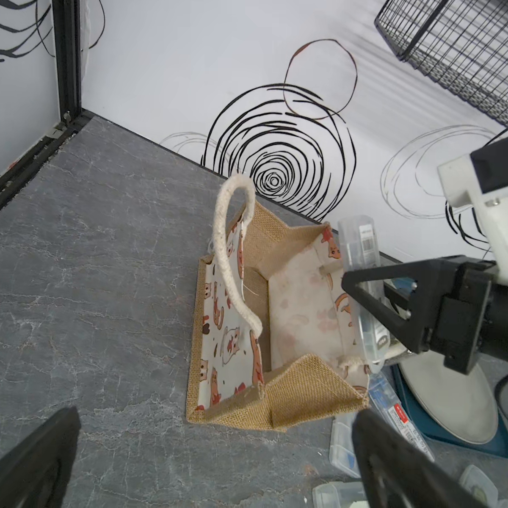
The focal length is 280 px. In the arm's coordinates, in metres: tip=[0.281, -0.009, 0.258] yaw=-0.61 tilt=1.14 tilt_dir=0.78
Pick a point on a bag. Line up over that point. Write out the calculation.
Bag: pixel (241, 394)
Where the gripper would land: (123, 461)
Offset right in the picture: about 0.078 m
Offset up in the picture: about 0.041 m
Picture right, in the arm's axes = (cos(yaw), sin(yaw)) = (cos(-0.61), sin(-0.61)) = (0.820, -0.573)
Picture up, in the arm's axes = (-sin(yaw), cos(yaw)) = (0.573, 0.820)
Move = offset right * picture right + offset up * picture up = 0.078 * (0.820, -0.573) + 0.041 * (0.573, 0.820) = (0.087, -0.011) m
Goal = tip + move = (0.281, -0.009) + (0.087, -0.011) = (0.368, -0.020) m
Length of the move = sqrt(0.087^2 + (-0.011)^2) = 0.088 m
Lined up before moving (within 0.02 m)? 0.088 >= 0.02, so no
